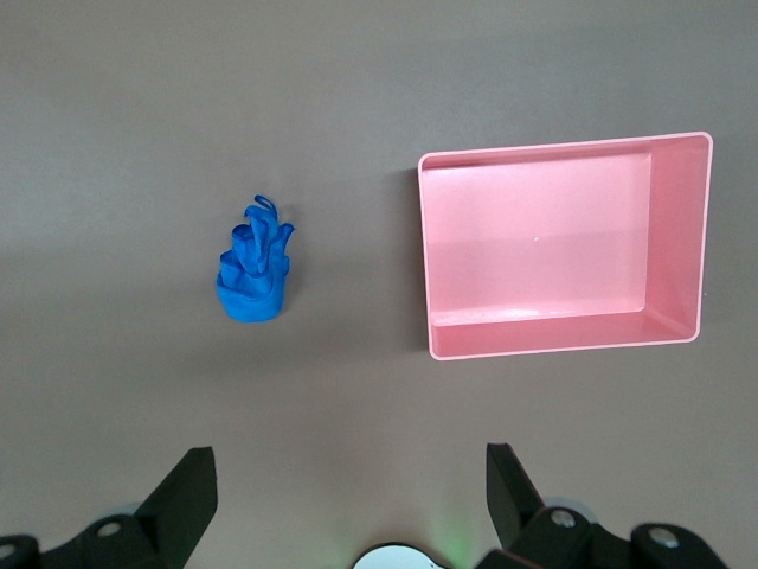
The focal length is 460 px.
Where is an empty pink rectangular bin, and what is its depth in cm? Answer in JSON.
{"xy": [563, 338], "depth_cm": 57.8}
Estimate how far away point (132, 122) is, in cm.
59.2
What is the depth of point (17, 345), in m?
0.663
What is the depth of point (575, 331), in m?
0.595
